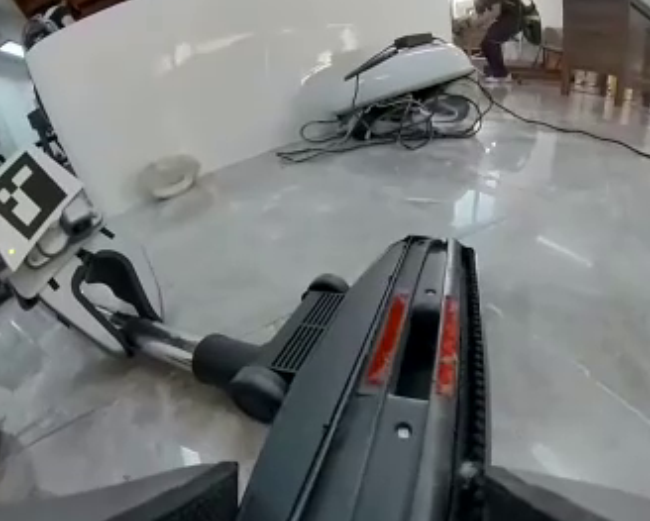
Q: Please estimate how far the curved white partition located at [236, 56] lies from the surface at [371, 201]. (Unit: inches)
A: 28.8 in
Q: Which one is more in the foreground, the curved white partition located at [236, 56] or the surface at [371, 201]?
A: the surface at [371, 201]
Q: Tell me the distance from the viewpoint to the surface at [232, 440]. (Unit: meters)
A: 0.176 m
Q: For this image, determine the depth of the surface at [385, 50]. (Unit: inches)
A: 32.4 in
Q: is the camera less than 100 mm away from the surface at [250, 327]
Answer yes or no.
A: no
